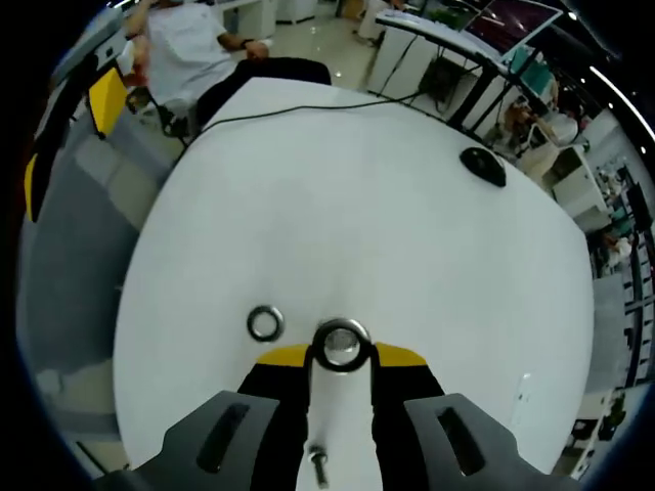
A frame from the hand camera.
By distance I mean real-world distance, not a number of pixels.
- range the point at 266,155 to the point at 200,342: 23 cm
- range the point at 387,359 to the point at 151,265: 25 cm
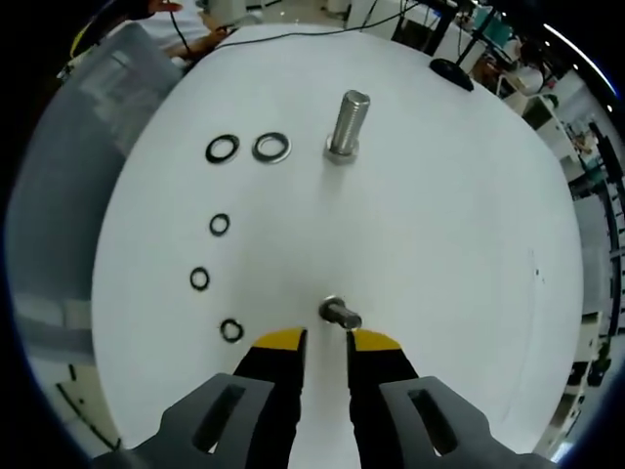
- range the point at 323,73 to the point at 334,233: 22 cm
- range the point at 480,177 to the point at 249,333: 30 cm
